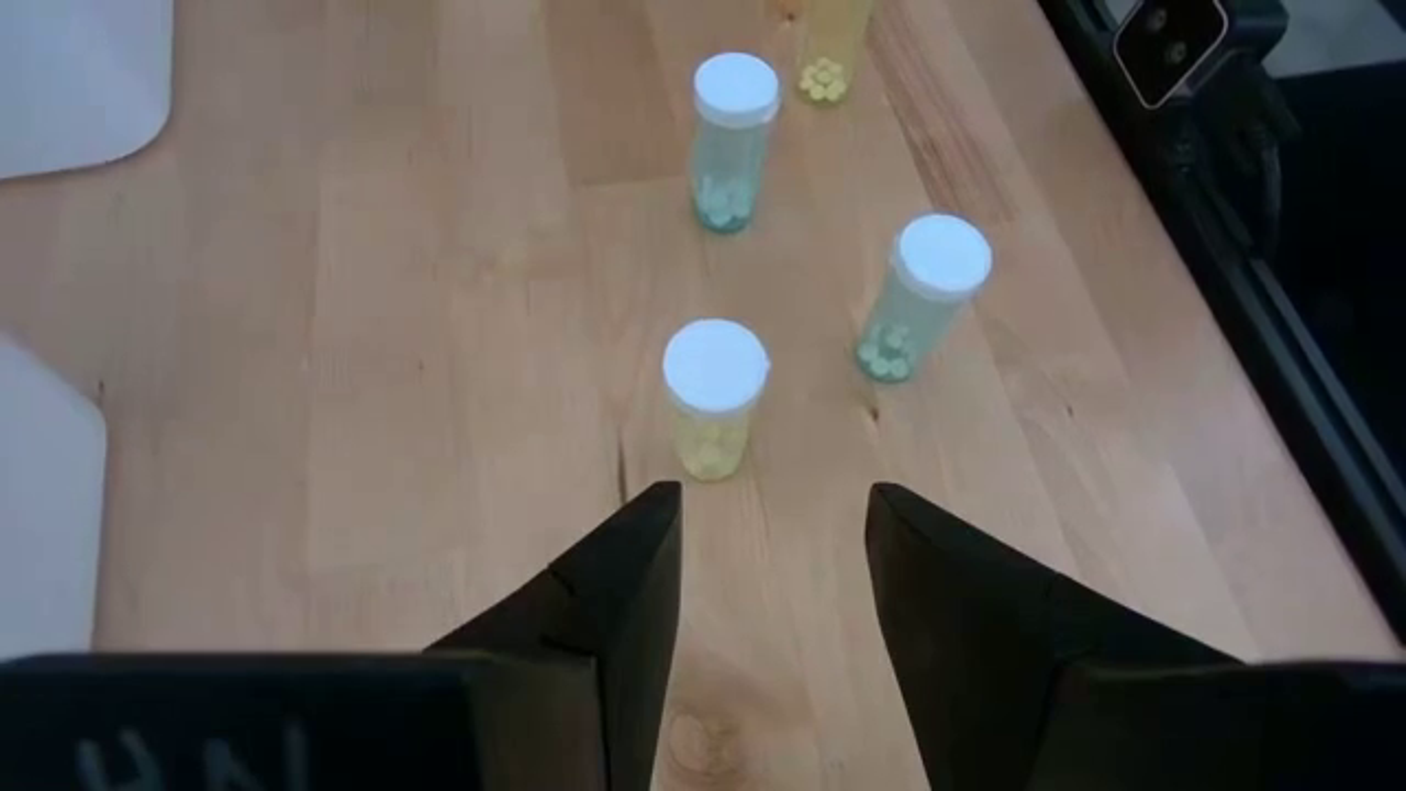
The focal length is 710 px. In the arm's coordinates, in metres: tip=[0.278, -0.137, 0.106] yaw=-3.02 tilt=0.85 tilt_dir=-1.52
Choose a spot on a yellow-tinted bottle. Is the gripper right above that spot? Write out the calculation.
Yellow-tinted bottle: at (719, 396)
Where the gripper would land: (713, 654)
Error right in the picture ≈ -0.004 m
Error up in the picture ≈ 0.053 m
Picture right, in the arm's axes = (cos(yaw), sin(yaw)) = (cos(-3.02), sin(-3.02)) = (-0.993, -0.121)
Picture up, in the arm's axes = (-sin(yaw), cos(yaw)) = (0.121, -0.993)
Move = error right × picture right + error up × picture up = -0.004 × (-0.993, -0.121) + 0.053 × (0.121, -0.993) = (0.010, -0.052) m
New position = tip + move = (0.278, -0.137) + (0.010, -0.052) = (0.288, -0.189) m
Distance to move = √(0.010² + (-0.052)²) = 0.053 m
Lined up (within 0.02 m)? 0.053 ≥ 0.02, so no
